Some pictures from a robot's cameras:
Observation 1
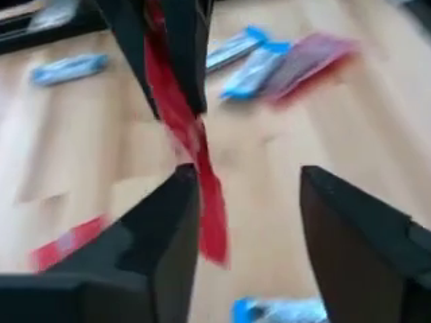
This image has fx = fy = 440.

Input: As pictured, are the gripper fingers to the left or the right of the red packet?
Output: Left.
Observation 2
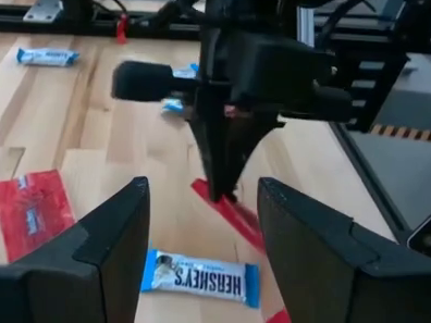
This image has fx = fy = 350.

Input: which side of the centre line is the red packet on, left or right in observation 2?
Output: Left.
